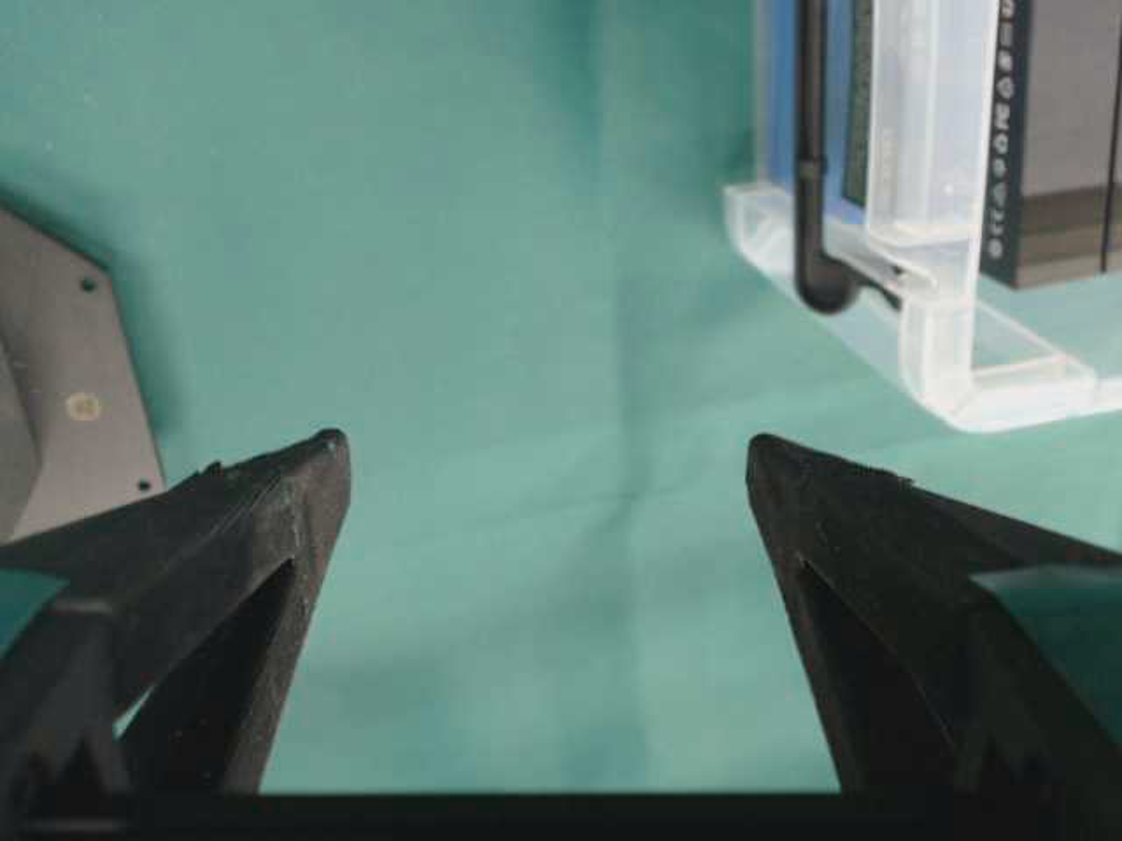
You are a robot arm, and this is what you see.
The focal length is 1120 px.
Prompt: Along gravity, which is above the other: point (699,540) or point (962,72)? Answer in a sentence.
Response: It's point (962,72).

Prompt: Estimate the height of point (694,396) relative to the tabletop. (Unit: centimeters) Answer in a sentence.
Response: Its height is 0.0 centimetres.

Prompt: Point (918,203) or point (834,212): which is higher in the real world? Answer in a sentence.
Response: It's point (918,203).

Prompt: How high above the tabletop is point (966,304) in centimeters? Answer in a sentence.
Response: Its height is 16.0 centimetres.

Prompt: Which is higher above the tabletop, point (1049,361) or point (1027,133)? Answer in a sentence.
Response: Point (1049,361) is higher.

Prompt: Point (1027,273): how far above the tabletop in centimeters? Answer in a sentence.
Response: Its height is 11.3 centimetres.

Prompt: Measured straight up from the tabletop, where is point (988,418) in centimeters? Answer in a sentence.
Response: It's 16.1 centimetres up.

